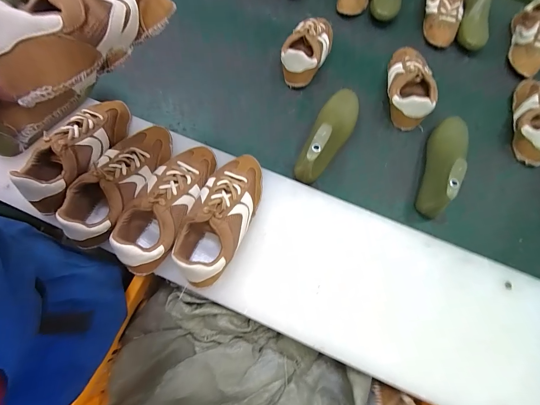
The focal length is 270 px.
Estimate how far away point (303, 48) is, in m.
0.607
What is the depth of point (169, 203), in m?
0.395
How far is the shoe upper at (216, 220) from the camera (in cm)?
42.8
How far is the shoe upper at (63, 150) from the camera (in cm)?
45.3
